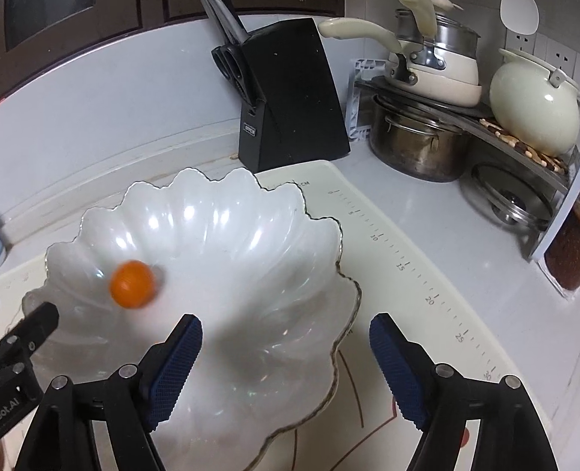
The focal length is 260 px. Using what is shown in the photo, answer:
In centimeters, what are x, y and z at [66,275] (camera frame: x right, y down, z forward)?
(-22.7, 3.8, 19.5)

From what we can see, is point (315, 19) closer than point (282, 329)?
No

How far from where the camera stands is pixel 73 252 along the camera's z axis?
20.8 cm

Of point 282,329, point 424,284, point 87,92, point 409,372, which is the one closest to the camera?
point 409,372

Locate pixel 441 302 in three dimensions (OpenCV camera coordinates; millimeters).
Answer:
(153, 66, 229)

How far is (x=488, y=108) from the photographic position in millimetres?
315

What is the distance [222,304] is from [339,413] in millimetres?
136

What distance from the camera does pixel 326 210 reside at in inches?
13.09

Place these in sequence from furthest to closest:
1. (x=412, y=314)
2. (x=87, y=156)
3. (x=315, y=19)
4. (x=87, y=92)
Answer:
(x=315, y=19)
(x=87, y=156)
(x=87, y=92)
(x=412, y=314)

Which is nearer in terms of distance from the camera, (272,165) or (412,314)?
(412,314)

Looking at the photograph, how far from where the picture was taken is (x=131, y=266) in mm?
218

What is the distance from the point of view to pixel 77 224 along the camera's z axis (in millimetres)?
326

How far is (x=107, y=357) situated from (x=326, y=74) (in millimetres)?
420

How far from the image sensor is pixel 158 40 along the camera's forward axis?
27.7 centimetres

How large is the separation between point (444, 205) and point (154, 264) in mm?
401

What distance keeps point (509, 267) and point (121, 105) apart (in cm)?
60.6

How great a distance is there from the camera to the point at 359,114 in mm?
456

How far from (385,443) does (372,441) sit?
0.011 meters

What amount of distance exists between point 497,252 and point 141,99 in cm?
56.7

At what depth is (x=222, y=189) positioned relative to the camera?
270 millimetres

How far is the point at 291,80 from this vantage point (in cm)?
30.3

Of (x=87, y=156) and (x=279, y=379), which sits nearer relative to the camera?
(x=279, y=379)

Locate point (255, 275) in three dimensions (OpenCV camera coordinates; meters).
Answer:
(-0.032, 0.038, 0.245)
